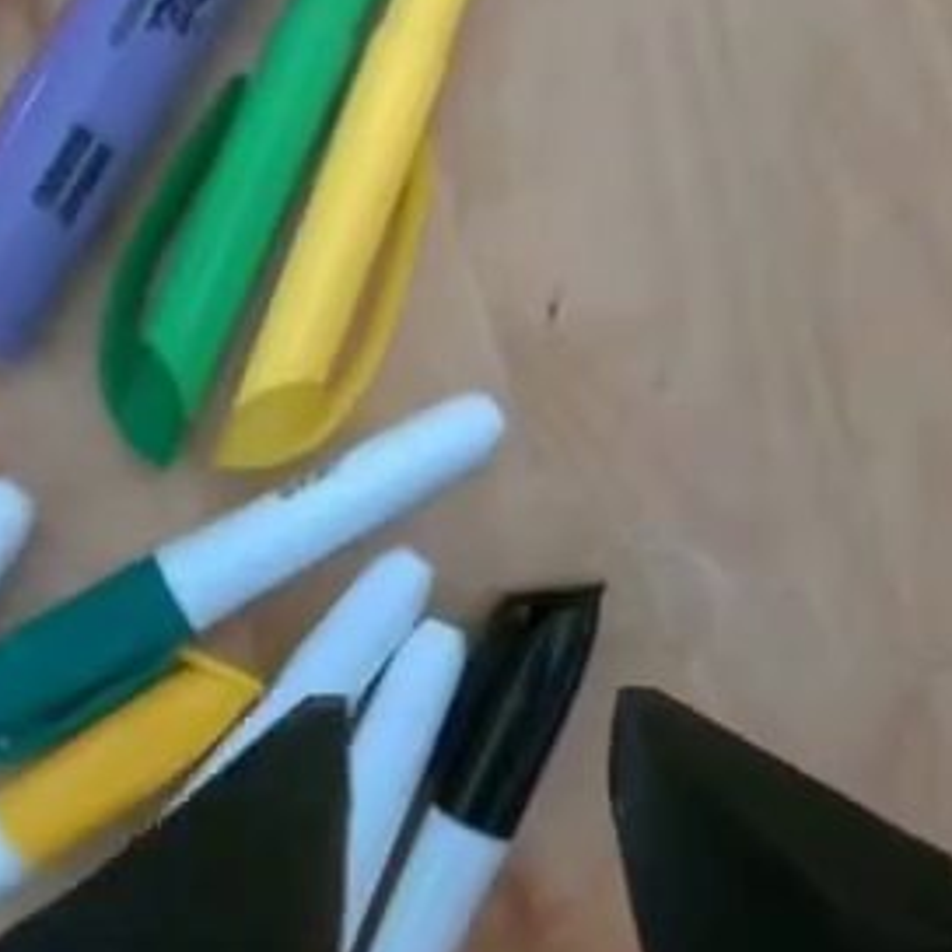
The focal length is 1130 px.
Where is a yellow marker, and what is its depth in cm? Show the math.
Pixel: (369, 197)
Endpoints: (319, 171), (424, 210)
Span in the image = sqrt((424 - 319)^2 + (210 - 171)^2) = 112 px
Physical span: about 1.6 cm
Distance = focal length * physical span / span in the image = 1130 * 1.6 / 112 = 16.1 cm
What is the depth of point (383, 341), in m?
0.157
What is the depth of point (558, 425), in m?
0.166
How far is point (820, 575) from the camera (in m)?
0.169
